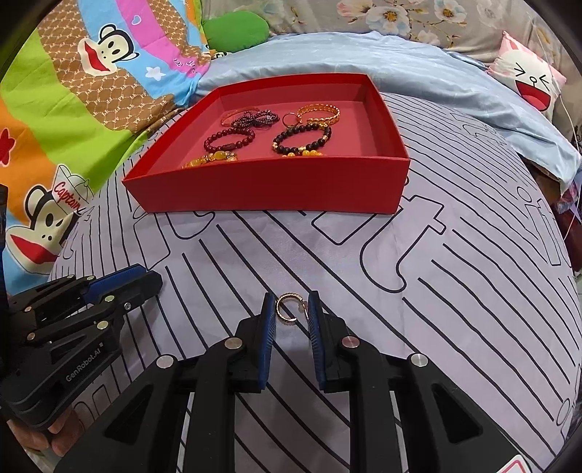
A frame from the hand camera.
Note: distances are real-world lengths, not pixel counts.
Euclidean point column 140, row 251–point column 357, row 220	19cm.
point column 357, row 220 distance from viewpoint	16cm.
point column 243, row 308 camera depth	14cm.
